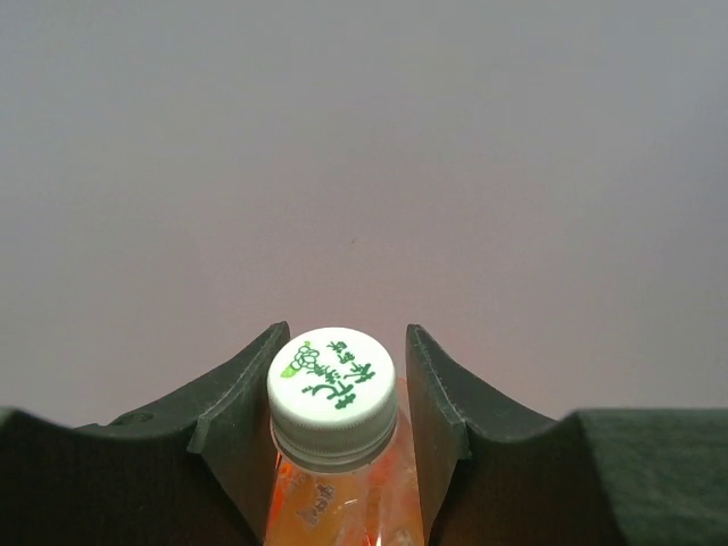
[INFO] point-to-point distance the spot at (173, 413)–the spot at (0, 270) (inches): 22.6
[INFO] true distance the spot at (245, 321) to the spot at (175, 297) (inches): 3.4
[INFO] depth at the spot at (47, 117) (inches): 18.1
